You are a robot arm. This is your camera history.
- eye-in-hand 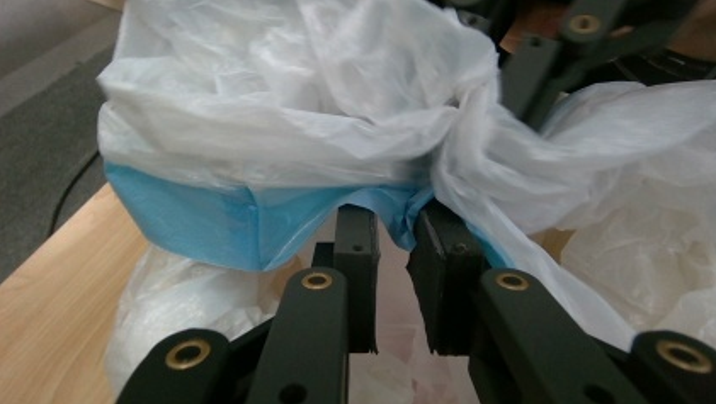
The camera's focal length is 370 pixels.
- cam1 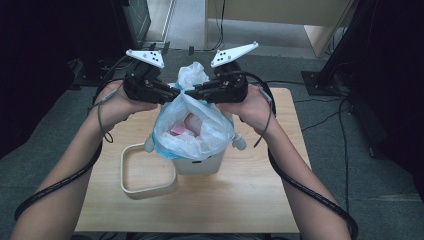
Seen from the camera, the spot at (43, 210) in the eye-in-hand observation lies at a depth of 111.9 centimeters.
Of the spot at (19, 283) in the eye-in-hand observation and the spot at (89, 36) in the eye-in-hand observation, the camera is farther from the spot at (89, 36) in the eye-in-hand observation.
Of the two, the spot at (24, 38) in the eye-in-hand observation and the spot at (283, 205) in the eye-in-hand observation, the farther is the spot at (24, 38) in the eye-in-hand observation.
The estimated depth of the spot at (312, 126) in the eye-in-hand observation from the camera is 8.7 centimeters.
